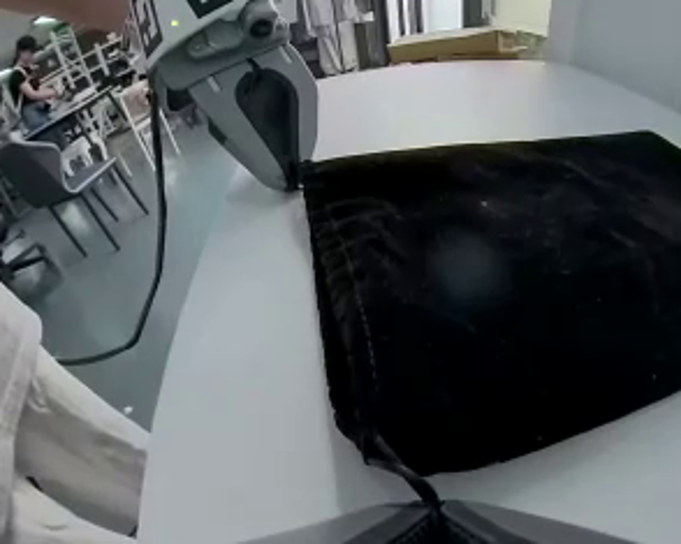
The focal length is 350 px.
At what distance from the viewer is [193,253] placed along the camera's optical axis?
1850 mm

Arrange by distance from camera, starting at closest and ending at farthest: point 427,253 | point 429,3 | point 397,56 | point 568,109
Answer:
point 427,253
point 568,109
point 397,56
point 429,3

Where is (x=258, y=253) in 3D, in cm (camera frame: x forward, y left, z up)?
(23.8, 5.5, 1.3)

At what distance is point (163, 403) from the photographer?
0.537 feet

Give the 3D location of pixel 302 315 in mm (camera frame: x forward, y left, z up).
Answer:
(184, 20, -22)

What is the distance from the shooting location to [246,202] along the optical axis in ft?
0.990

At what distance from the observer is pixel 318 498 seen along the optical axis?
0.367 feet

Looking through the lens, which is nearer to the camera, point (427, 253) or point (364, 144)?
point (427, 253)

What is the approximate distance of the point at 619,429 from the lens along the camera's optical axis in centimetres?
9.7

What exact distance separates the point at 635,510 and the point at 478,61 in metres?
0.809

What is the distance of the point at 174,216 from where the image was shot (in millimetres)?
2257

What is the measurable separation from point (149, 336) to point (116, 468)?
1.327m

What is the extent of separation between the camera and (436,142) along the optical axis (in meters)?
0.325

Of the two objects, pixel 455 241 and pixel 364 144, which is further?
pixel 364 144

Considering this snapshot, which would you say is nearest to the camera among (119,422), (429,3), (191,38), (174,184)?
(191,38)

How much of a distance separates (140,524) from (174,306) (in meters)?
1.582

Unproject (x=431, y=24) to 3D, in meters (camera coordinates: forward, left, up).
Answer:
(1.954, -0.485, 1.572)

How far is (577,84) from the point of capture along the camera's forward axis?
1.546 ft

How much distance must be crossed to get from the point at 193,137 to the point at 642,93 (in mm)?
3903

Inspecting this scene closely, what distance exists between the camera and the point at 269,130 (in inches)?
11.03

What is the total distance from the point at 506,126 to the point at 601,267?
0.243 meters

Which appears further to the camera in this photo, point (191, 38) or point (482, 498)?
point (191, 38)

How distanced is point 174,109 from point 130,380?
4.410ft
